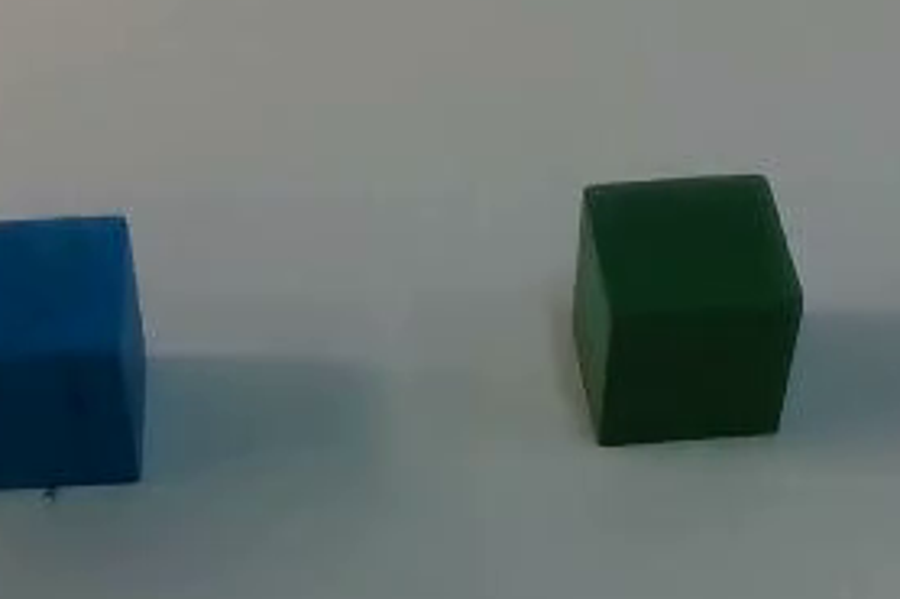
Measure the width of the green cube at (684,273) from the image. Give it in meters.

I'd say 0.062 m.

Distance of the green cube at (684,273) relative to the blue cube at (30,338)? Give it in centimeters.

It comes to 16.3 cm.

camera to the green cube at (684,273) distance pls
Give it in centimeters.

The depth is 49.6 cm.

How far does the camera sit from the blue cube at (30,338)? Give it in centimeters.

48.2 cm, roughly.

